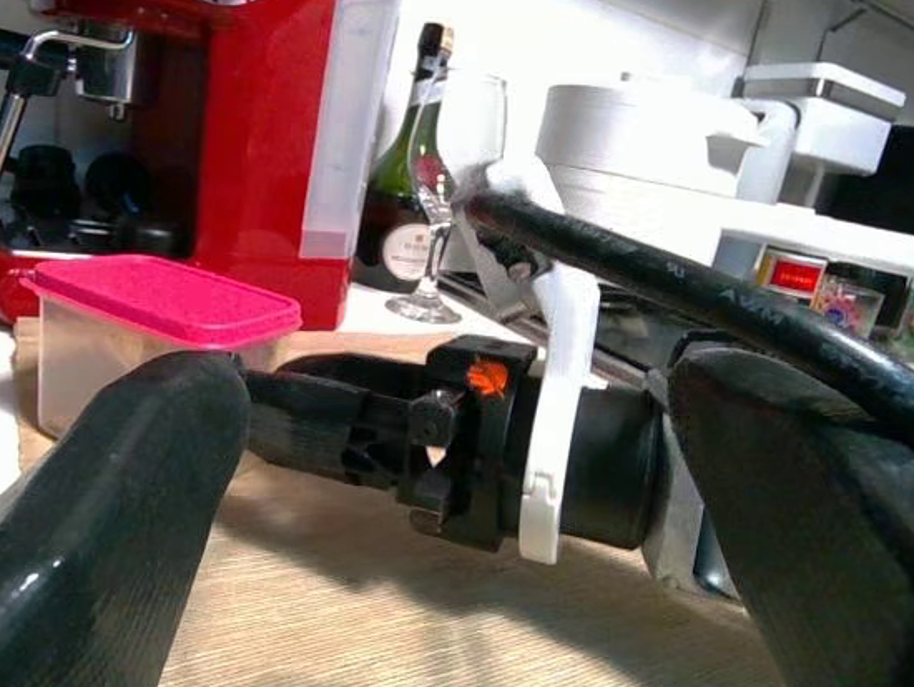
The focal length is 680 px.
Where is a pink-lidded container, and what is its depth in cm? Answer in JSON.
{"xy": [118, 310], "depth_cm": 24.1}
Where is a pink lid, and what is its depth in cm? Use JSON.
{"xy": [195, 308], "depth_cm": 24.9}
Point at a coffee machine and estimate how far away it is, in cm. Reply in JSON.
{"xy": [228, 30], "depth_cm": 38.1}
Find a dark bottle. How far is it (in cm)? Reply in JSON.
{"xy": [394, 233], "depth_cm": 59.9}
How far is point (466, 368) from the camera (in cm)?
19.8
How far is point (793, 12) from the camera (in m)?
0.992
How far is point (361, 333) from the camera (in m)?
0.480
